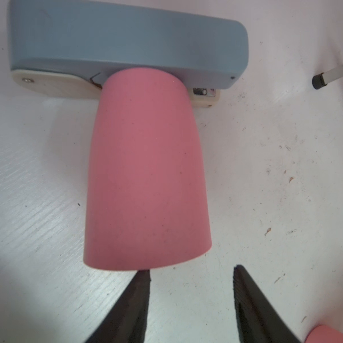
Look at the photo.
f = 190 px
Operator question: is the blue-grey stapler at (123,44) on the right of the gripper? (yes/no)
No
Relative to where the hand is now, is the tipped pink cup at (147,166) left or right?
Left
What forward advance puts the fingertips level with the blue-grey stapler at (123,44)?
68 millimetres
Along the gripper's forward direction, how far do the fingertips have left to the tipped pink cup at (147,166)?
24 millimetres
